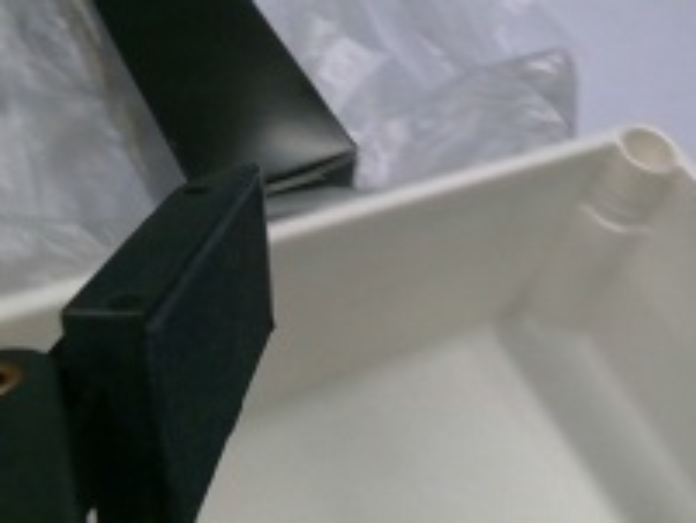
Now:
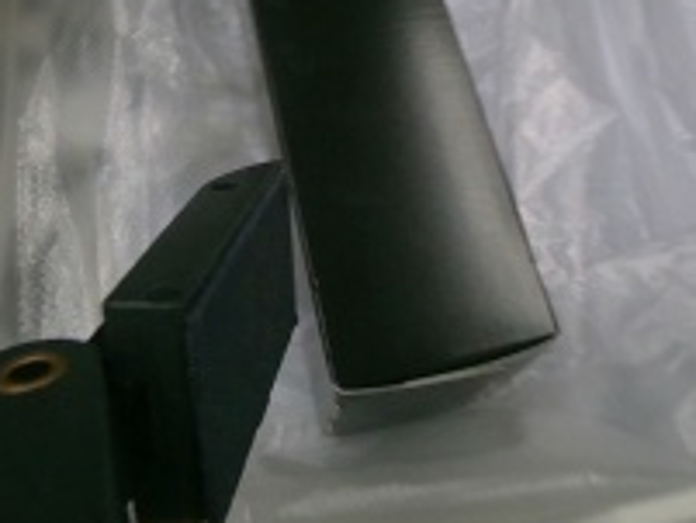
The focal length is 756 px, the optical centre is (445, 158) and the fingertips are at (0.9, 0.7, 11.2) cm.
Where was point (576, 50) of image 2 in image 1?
[351, 21]
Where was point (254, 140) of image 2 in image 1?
[106, 124]
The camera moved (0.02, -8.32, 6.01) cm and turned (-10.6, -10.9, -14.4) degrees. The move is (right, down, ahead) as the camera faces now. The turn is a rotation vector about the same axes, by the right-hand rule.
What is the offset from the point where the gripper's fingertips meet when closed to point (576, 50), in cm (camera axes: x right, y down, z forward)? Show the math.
In image 1: (351, 21)
Lens distortion: small
Without the rotation = (351, 21) rotated by (10.6, 10.9, 14.4) degrees = (550, -131)
Parallax in y = -131 - 50 = -181 px
Pixels from centre = -131 - 158 = -289 px
Depth = (focal length · move down - pixels from centre · move ahead) / parallax = (756 · (-8.32) - (-289) · 6.01) / (-181) = (-6289.92 - (-1736.89)) / (-181) = -4553.03 / (-181) = 25.2 cm
Right of the camera = (x - centre x) · depth / focal length = (576 - 445) · 25.2 / 756 = 4.4 cm
Down from the camera = (y - centre y) · depth / focal length = (50 - 158) · 25.2 / 756 = -3.6 cm
Offset = (right, down, depth) - fingertips = (4.4, -3.6, 25.2) - (0.9, 0.7, 11.2) = (3.5, -4.3, 14.0) cm
Would the fingertips close on that exact spot? no
